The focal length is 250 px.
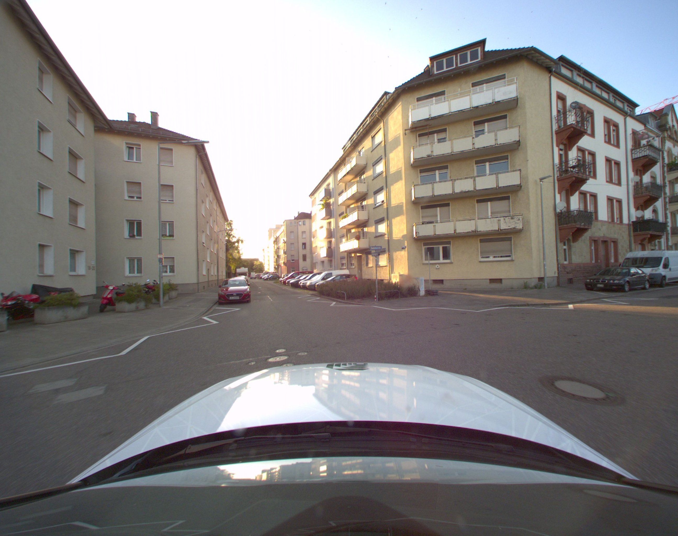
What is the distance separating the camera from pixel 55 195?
496 inches

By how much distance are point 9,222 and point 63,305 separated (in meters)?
4.17

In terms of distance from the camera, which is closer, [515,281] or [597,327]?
[597,327]

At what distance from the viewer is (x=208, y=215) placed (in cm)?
3104

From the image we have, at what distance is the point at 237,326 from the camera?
781 cm

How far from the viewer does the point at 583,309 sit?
8875 mm

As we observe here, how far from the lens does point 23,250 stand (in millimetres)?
10417

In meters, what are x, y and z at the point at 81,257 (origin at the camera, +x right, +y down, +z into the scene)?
(-15.60, -0.54, 15.07)

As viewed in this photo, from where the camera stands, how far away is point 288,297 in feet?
56.1

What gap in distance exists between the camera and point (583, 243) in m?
19.8

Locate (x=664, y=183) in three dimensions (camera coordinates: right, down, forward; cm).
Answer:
(3493, -890, 2759)

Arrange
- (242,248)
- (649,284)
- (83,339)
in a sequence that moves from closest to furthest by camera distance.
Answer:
(83,339), (649,284), (242,248)

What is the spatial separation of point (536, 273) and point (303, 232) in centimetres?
6464

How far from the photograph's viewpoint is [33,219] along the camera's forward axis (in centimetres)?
1105

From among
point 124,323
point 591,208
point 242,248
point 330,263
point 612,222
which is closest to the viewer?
point 124,323

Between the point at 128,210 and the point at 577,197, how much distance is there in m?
35.7

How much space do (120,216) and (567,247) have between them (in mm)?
35240

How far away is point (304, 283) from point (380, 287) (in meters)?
13.1

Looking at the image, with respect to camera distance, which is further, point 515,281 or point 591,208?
point 591,208

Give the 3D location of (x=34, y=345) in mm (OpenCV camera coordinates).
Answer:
(-7728, 1954, 6336)

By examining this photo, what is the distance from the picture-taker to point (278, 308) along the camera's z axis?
11.1 meters

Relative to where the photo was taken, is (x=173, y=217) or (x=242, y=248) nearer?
(x=173, y=217)

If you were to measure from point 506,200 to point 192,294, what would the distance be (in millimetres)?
24689
